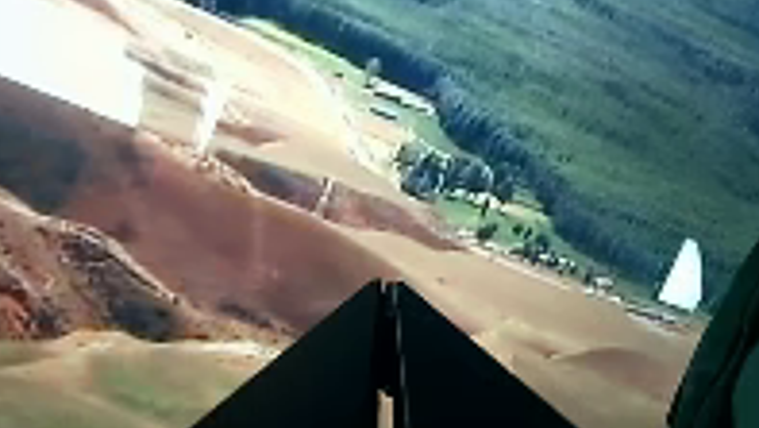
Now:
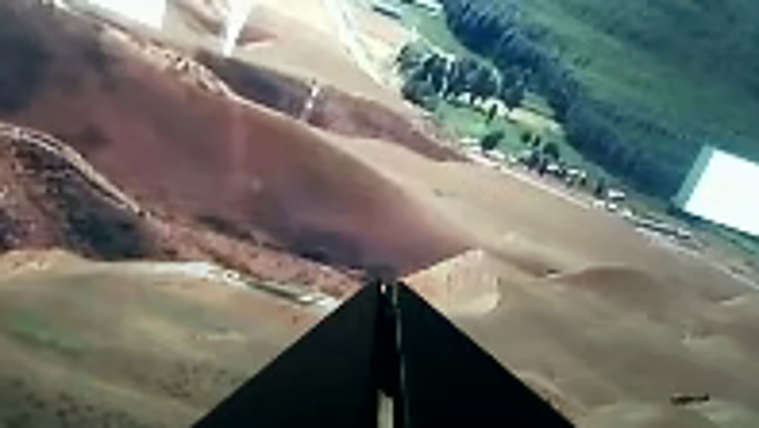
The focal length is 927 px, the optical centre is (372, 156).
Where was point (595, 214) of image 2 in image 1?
[586, 300]
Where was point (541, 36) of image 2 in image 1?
[527, 135]
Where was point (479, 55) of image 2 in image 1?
[471, 154]
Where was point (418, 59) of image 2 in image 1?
[415, 158]
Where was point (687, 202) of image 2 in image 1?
[669, 289]
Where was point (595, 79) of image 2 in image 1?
[578, 174]
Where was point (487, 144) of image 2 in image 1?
[483, 236]
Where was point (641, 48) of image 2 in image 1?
[619, 144]
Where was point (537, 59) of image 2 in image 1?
[525, 156]
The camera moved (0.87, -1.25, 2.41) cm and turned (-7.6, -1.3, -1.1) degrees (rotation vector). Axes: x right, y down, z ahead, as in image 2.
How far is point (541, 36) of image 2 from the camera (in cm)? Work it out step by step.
Match in image 1: (527, 135)
Lens distortion: small
Corrected for the turn = (527, 135) rotated by (7.6, 1.3, 1.1) degrees = (552, 14)
Shift in y = 14 - 36 = -22 px
Pixels from centre = 14 - 156 = -142 px
Depth = (focal length * move down - pixels from centre * move ahead) / shift = (927 * (-1.25) - (-142) * 2.41) / (-22) = (-1158.75 - (-342.22)) / (-22) = -816.53 / (-22) = 37.1 cm
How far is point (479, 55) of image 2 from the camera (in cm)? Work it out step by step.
Match in image 1: (471, 154)
Lens distortion: small
Corrected for the turn = (471, 154) rotated by (7.6, 1.3, 1.1) degrees = (495, 32)
Shift in y = 32 - 55 = -23 px
Pixels from centre = 32 - 156 = -124 px
Depth = (focal length * move down - pixels from centre * move ahead) / shift = (927 * (-1.25) - (-124) * 2.41) / (-23) = (-1158.75 - (-298.84)) / (-23) = -859.91 / (-23) = 37.4 cm
